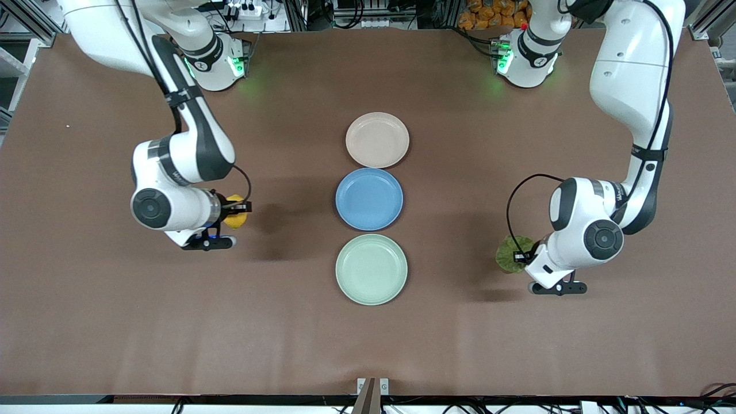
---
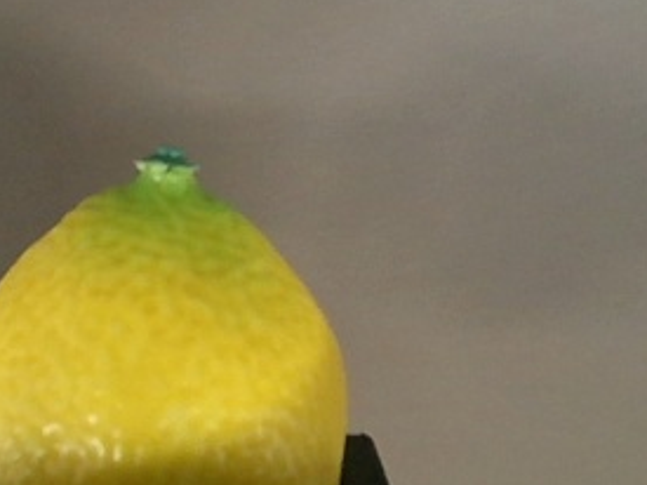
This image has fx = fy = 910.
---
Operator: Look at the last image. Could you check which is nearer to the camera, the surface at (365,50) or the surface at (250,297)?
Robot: the surface at (250,297)
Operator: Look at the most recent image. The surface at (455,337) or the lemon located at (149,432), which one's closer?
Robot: the lemon located at (149,432)
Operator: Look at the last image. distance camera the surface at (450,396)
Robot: 30.3 cm
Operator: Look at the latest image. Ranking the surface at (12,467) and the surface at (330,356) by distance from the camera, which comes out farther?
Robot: the surface at (330,356)
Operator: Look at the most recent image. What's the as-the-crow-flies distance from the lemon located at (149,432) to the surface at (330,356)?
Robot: 3.4 cm
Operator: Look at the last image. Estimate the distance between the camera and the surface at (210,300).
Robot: 13.2 cm
